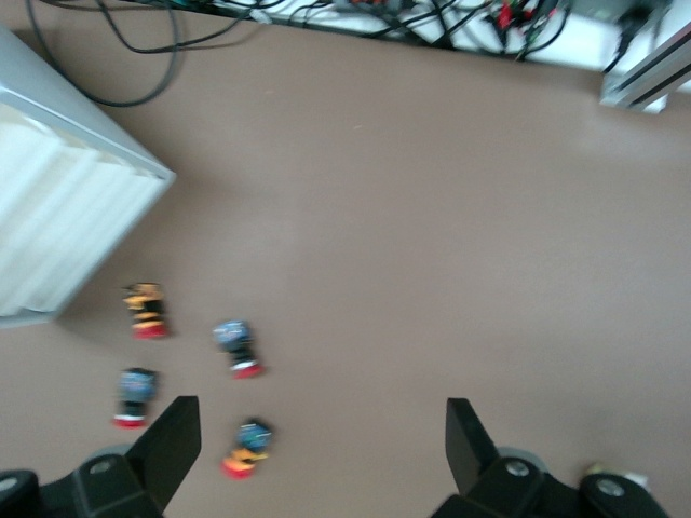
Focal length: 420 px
Please compare the spot at pixel (672,368) and the white stepped rack at (54,215) and say which is nearer to the camera. That would be the white stepped rack at (54,215).
Let me know the depth of the spot at pixel (145,370). Roughly 59.9 cm from the viewpoint.
what depth is the spot at pixel (464,267) at I'd say 57.7 cm.
Is the spot at pixel (523,26) less than 27 cm away from where the picture was taken? no
camera to the spot at pixel (97,93) distance pls About 61.8 cm.
What's the z-distance of the spot at pixel (136,366) from the camera? Estimated at 60.3 cm.
